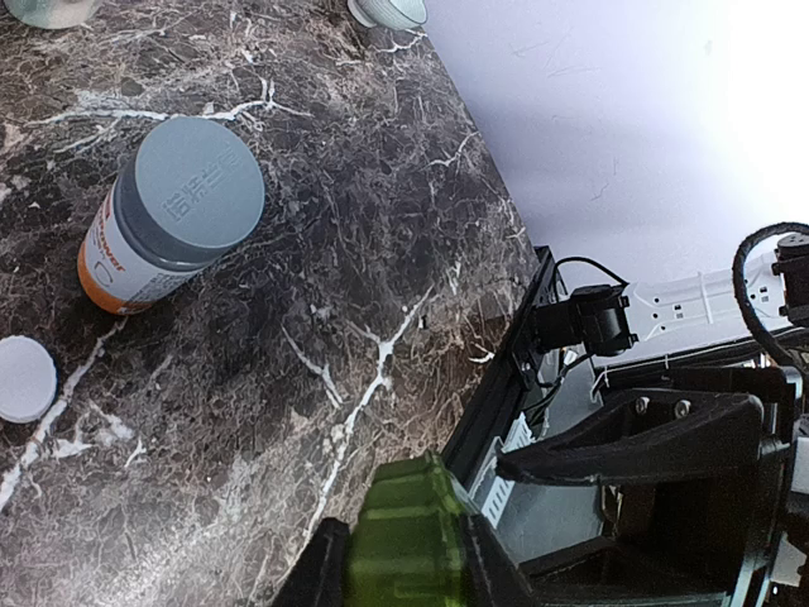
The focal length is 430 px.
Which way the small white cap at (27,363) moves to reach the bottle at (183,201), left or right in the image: right.
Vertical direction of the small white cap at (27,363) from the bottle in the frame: down
